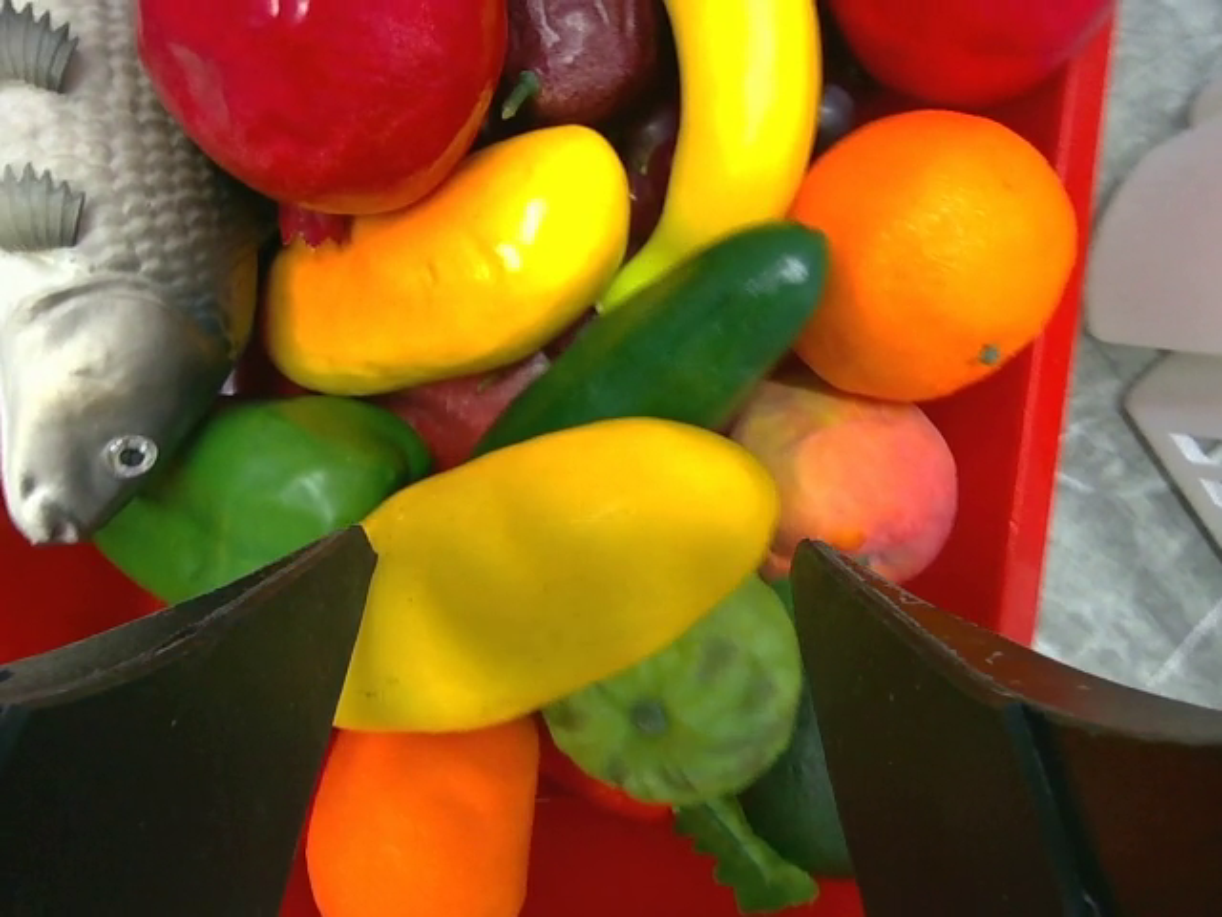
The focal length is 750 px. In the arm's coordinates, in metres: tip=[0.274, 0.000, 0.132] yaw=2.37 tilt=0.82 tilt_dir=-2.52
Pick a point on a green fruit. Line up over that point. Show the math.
Green fruit: pixel (690, 725)
Spot straight below the gripper: (574, 547)
Gap right in the image ~ 0.035 m
Gap up in the image ~ -0.053 m
Image right, in the arm's axes = (cos(yaw), sin(yaw)) = (cos(2.37), sin(2.37)) = (-0.717, 0.697)
Image up, in the arm's axes = (-sin(yaw), cos(yaw)) = (-0.697, -0.717)
Move = gap right * image right + gap up * image up = 0.035 * (-0.717, 0.697) + (-0.053) * (-0.697, -0.717) = (0.012, 0.062) m
New position = tip + move = (0.274, 0.000) + (0.012, 0.062) = (0.286, 0.062) m
Distance to move = sqrt(0.012**2 + 0.062**2) = 0.063 m
Lined up before moving (within 0.02 m)? 0.063 >= 0.02, so no
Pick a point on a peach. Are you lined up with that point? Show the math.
Peach: pixel (863, 467)
Spot straight below the gripper: (574, 547)
Gap right in the image ~ 0.086 m
Gap up in the image ~ 0.013 m
Image right, in the arm's axes = (cos(yaw), sin(yaw)) = (cos(2.37), sin(2.37)) = (-0.717, 0.697)
Image up, in the arm's axes = (-sin(yaw), cos(yaw)) = (-0.697, -0.717)
Move = gap right * image right + gap up * image up = 0.086 * (-0.717, 0.697) + 0.013 * (-0.697, -0.717) = (-0.071, 0.051) m
New position = tip + move = (0.274, 0.000) + (-0.071, 0.051) = (0.203, 0.051) m
Distance to move = sqrt((-0.071)**2 + 0.051**2) = 0.087 m
Lined up (within 0.02 m)? 0.087 >= 0.02, so no
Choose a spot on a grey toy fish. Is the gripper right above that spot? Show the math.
Grey toy fish: pixel (128, 237)
Spot straight below the gripper: (574, 547)
Gap right in the image ~ -0.096 m
Gap up in the image ~ 0.066 m
Image right, in the arm's axes = (cos(yaw), sin(yaw)) = (cos(2.37), sin(2.37)) = (-0.717, 0.697)
Image up, in the arm's axes = (-sin(yaw), cos(yaw)) = (-0.697, -0.717)
Move = gap right * image right + gap up * image up = -0.096 * (-0.717, 0.697) + 0.066 * (-0.697, -0.717) = (0.023, -0.114) m
New position = tip + move = (0.274, 0.000) + (0.023, -0.114) = (0.297, -0.114) m
Distance to move = sqrt(0.023**2 + (-0.114)**2) = 0.116 m
Lined up (within 0.02 m)? 0.116 >= 0.02, so no
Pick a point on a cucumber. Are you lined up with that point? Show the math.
Cucumber: pixel (680, 354)
Spot straight below the gripper: (574, 547)
Gap right in the image ~ 0.028 m
Gap up in the image ~ 0.041 m
Image right, in the arm's axes = (cos(yaw), sin(yaw)) = (cos(2.37), sin(2.37)) = (-0.717, 0.697)
Image up, in the arm's axes = (-sin(yaw), cos(yaw)) = (-0.697, -0.717)
Move = gap right * image right + gap up * image up = 0.028 * (-0.717, 0.697) + 0.041 * (-0.697, -0.717) = (-0.049, -0.010) m
New position = tip + move = (0.274, 0.000) + (-0.049, -0.010) = (0.225, -0.010) m
Distance to move = sqrt((-0.049)**2 + (-0.010)**2) = 0.050 m
Lined up (within 0.02 m)? 0.050 >= 0.02, so no
